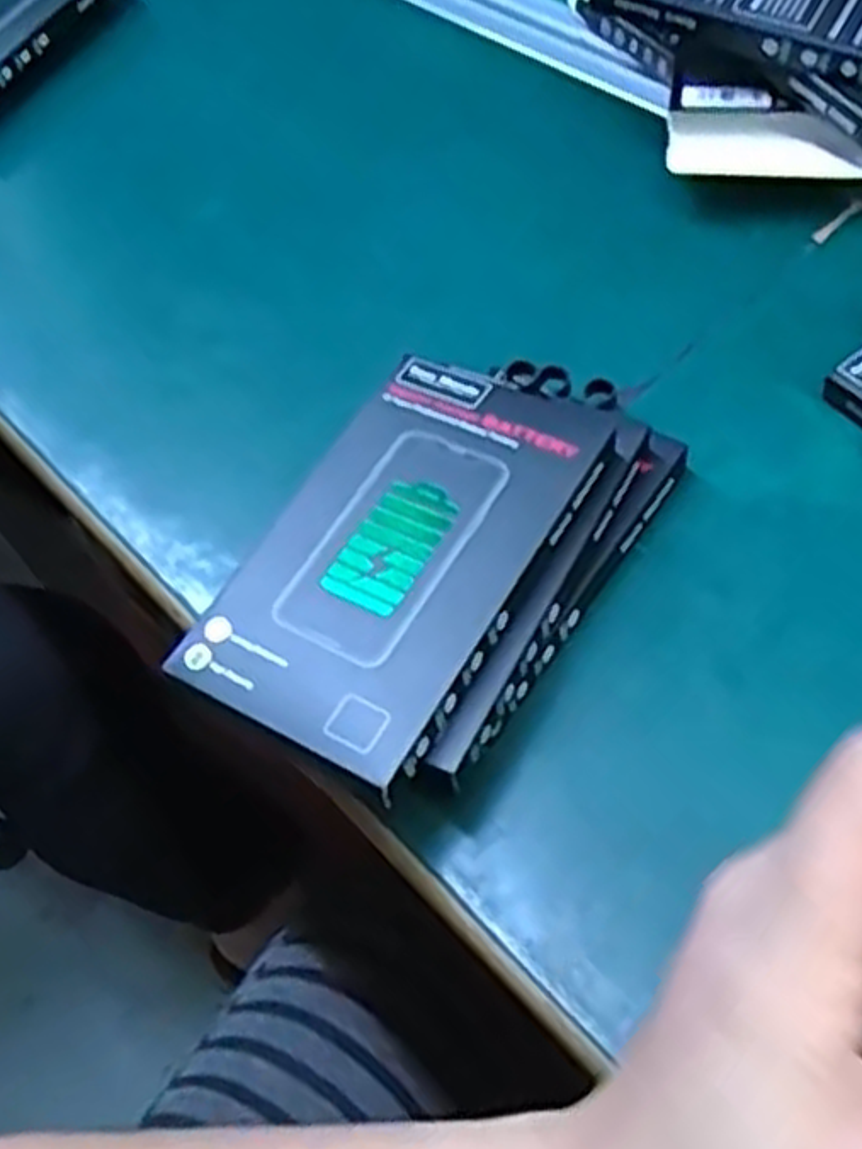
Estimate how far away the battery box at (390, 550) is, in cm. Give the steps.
Opposite edges: (499, 376), (276, 735)
Actual span ≈ 12.5 cm
Span in pixels = √((499 - 276)² + (735 - 376)²) = 423 px
Focal length ≈ 1150 px
Depth = focal length × actual span / span in pixels = 1150 × 12.5 / 423 = 34.0 cm
